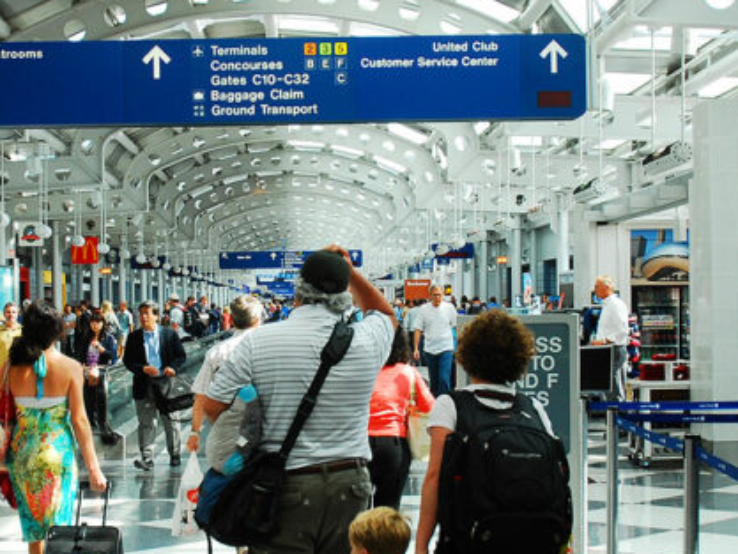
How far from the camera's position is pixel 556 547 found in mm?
3306

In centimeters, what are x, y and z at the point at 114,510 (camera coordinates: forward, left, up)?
(866, 184, -169)

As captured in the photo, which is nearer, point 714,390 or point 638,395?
point 714,390

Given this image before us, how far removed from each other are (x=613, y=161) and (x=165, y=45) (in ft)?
53.6

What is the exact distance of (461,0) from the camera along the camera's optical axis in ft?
54.5

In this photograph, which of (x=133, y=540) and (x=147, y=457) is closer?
(x=133, y=540)

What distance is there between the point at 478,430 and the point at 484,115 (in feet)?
27.4

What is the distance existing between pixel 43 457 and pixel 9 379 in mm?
379

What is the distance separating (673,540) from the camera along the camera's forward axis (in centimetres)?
760

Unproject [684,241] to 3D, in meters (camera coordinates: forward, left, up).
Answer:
(18.36, -4.54, 0.50)

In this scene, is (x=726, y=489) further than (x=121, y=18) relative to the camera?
No

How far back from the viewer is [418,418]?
6344mm

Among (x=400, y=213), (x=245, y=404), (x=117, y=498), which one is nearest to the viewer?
(x=245, y=404)

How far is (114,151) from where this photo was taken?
26961 mm

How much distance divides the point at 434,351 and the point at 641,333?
154 inches

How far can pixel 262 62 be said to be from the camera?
11284 millimetres

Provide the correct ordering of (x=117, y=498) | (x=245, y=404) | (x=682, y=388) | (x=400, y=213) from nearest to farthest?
(x=245, y=404) → (x=117, y=498) → (x=682, y=388) → (x=400, y=213)

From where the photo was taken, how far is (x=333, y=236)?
2818 inches

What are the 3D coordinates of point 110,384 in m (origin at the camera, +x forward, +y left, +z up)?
(12.96, 2.79, -1.16)

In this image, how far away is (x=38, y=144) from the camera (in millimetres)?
19944

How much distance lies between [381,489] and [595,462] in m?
6.64

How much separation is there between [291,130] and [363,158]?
5.48 m

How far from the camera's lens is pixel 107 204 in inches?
1104
